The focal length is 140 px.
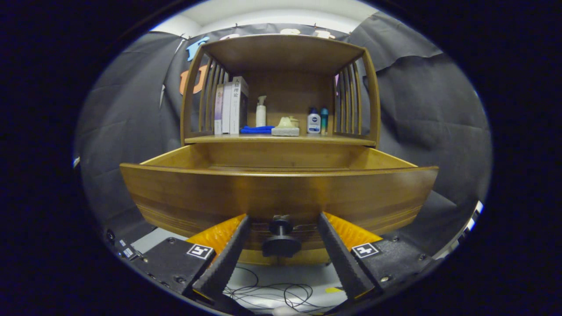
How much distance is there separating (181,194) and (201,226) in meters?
0.059

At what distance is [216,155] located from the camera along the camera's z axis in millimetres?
426

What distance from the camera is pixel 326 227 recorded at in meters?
0.115

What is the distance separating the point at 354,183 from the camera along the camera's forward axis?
0.445 ft

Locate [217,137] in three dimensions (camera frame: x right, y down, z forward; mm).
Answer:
(-181, -70, 343)

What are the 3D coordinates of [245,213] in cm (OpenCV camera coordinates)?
(-4.3, 6.7, 14.0)

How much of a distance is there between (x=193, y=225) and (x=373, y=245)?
209 mm

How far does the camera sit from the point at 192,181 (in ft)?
0.418

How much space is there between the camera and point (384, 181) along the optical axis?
0.454 ft

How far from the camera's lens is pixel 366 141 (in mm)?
341

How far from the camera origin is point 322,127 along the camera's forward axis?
25.42 inches

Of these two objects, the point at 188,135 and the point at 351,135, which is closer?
the point at 188,135

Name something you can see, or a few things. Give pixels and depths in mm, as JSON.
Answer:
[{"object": "blue cloth", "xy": [257, 129], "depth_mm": 513}, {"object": "black round knob", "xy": [281, 240], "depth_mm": 102}, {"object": "sponge", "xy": [285, 127], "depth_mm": 352}, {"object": "wooden drawer", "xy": [281, 193], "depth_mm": 135}, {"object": "white pump bottle", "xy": [261, 112], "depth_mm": 591}, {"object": "countertop stand upright books", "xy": [230, 107], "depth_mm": 476}]

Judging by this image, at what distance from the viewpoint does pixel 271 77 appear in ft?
1.924

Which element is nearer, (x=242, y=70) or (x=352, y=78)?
(x=352, y=78)

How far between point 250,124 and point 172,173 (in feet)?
1.860
